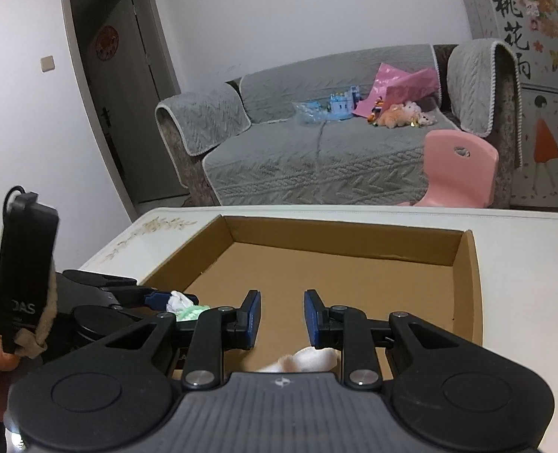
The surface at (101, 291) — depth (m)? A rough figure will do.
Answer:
Approximately 0.18 metres.
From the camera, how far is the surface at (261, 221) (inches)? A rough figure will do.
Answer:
Approximately 14 inches.
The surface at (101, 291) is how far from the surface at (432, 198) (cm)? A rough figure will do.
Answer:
Approximately 84 centimetres.
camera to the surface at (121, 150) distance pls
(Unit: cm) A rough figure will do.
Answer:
Approximately 218 centimetres.
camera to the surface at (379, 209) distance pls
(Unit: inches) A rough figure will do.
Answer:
Approximately 15 inches.
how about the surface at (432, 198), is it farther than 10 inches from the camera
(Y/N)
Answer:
Y.
